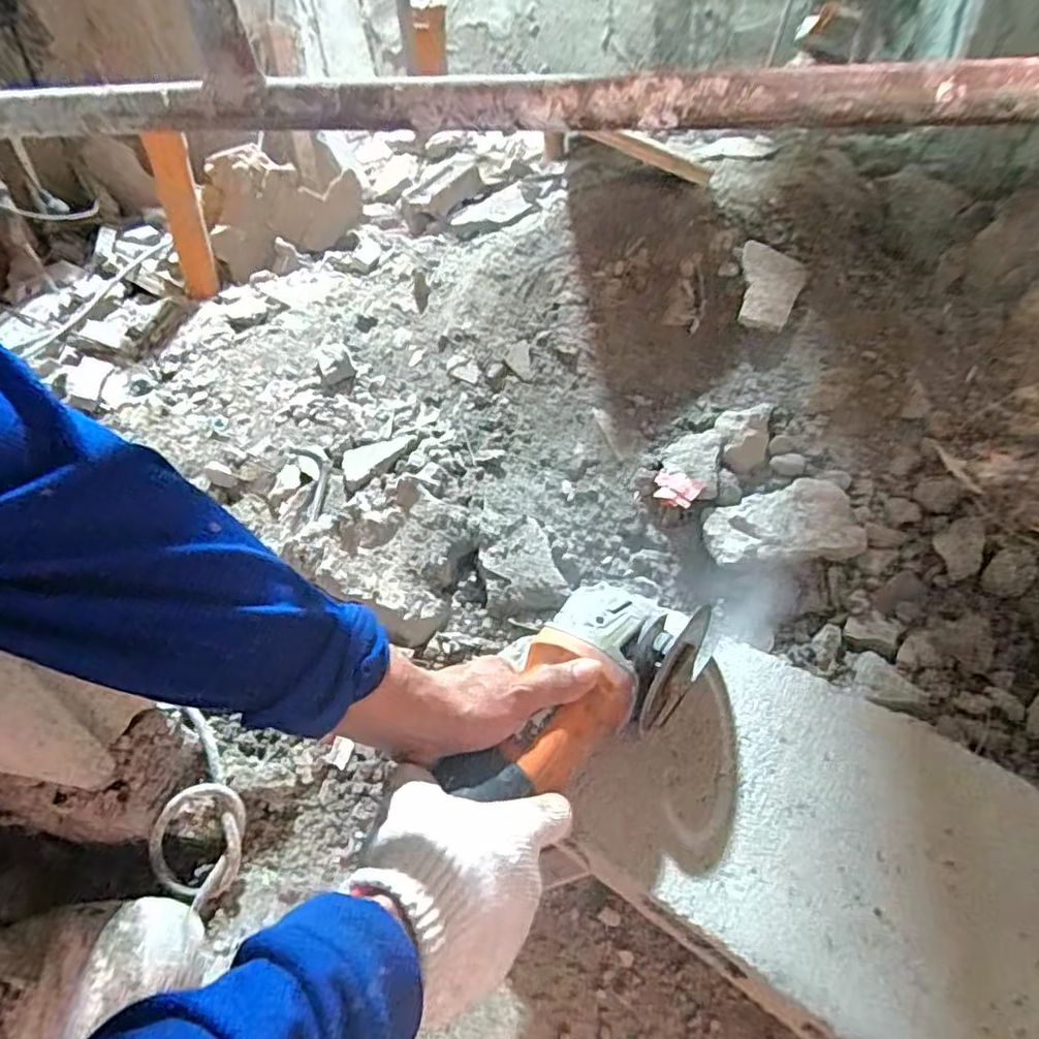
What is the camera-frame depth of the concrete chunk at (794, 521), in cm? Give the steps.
Edges: (702, 536), (865, 530)
True span parallel to the image plane: about 16.7 cm
Apparent span = sqrt((865 - 702)^2 + (536 - 530)^2) = 163 px
Focal length: about 670 px
Depth = focal length * true span / apparent span = 670 * 16.7 / 163 = 68.6 cm
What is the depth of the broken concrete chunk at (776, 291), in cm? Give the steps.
Edges: (765, 244), (765, 331)
True span parallel to the image plane: about 10.5 cm
Apparent span = 331 - 244 = 87 px
Depth = focal length * true span / apparent span = 670 * 10.5 / 87 = 80.9 cm
